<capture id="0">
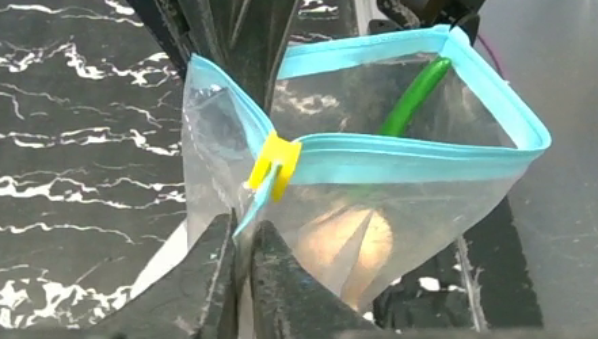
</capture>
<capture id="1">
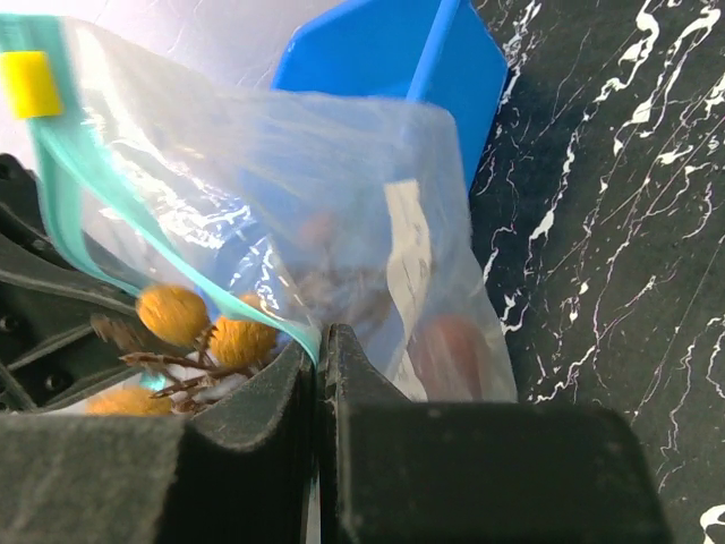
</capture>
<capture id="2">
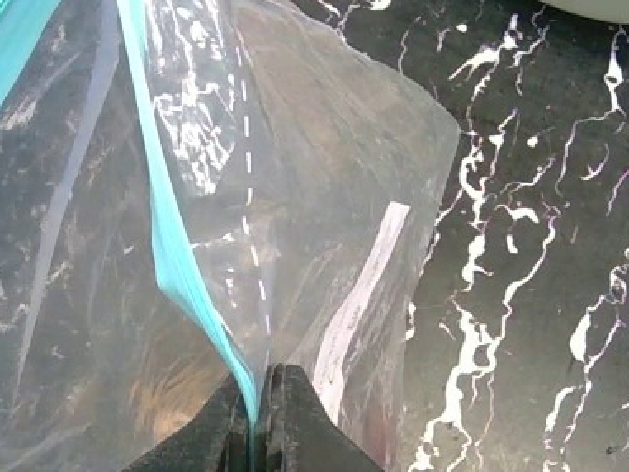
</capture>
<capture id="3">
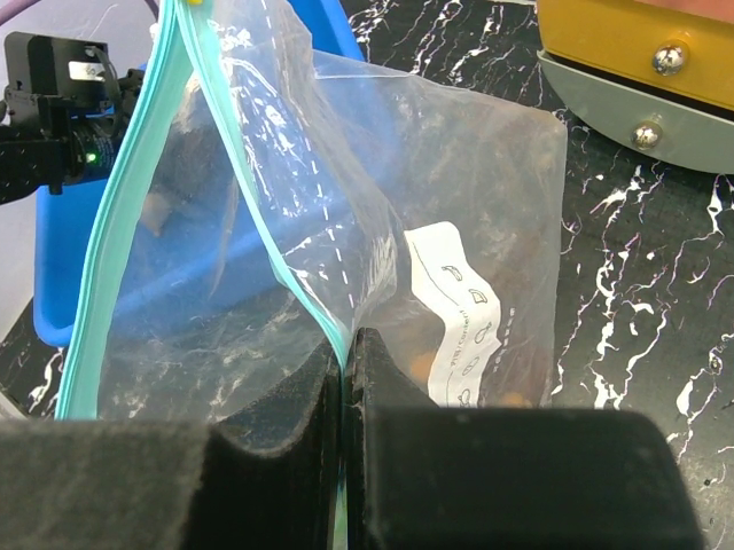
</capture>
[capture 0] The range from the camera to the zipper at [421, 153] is 17 cm.
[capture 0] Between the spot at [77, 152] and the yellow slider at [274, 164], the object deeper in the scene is the spot at [77, 152].
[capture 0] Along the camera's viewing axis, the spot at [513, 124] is 24 cm out.
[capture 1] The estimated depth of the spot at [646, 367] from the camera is 32 cm.
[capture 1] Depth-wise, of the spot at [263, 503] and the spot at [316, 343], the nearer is the spot at [263, 503].
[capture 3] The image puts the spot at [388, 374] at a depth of 11 cm.
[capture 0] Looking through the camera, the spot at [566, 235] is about 52 cm away.
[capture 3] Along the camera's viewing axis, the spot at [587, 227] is 45 cm out.
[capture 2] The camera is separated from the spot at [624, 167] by 42 cm.
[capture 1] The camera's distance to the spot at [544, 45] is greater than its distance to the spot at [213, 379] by 32 cm.
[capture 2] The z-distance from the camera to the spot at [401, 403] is 38 cm.
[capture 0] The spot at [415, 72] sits 27 cm from the camera.
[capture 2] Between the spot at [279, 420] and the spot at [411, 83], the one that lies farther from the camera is the spot at [411, 83].
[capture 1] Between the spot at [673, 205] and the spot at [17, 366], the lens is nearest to the spot at [17, 366].
